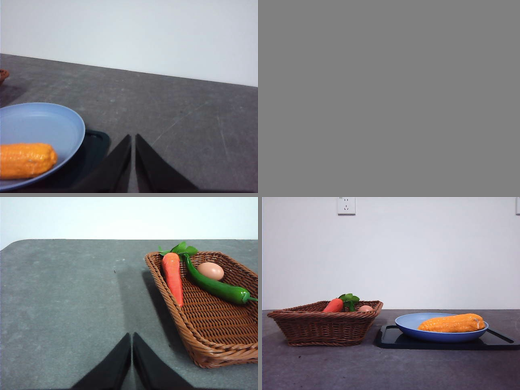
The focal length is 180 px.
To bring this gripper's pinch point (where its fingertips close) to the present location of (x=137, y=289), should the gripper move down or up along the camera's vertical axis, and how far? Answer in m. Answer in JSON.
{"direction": "up", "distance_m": 0.039}

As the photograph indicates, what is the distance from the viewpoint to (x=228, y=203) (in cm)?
70.4

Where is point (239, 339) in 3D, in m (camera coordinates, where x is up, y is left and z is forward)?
(-0.069, -0.160, 0.275)

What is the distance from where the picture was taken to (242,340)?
0.894 ft

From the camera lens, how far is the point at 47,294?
37.7 cm

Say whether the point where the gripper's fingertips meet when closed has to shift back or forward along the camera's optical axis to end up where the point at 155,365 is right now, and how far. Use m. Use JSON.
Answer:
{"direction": "back", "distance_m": 0.043}

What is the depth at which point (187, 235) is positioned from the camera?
0.755 meters

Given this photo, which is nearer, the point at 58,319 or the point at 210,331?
the point at 210,331

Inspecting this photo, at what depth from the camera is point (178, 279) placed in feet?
1.172

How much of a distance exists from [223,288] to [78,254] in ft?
1.388

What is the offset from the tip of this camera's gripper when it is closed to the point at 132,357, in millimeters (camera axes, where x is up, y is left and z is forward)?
(-59, 0, 132)

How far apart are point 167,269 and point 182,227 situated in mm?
437

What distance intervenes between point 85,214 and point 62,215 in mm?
80

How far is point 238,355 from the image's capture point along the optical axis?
186mm

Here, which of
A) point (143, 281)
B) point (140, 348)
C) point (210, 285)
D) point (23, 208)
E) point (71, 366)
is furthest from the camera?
point (23, 208)

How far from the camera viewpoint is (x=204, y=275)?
15.89 inches

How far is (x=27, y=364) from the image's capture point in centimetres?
24.1

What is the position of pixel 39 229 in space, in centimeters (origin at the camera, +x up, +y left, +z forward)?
(23.2, 33.3, 66.1)

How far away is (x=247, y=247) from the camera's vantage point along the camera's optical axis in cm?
68.7

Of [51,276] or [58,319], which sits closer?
[58,319]

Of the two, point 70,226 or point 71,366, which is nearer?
point 71,366

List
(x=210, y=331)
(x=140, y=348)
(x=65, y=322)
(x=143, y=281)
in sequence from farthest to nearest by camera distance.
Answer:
(x=143, y=281) > (x=65, y=322) > (x=210, y=331) > (x=140, y=348)

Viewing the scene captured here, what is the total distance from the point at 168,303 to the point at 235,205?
0.674 m

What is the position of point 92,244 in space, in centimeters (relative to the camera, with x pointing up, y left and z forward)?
(17.3, 14.1, 64.9)

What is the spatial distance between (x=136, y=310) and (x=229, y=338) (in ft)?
0.512

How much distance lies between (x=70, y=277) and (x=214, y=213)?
610mm

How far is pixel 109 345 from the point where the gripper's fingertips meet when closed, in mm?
159
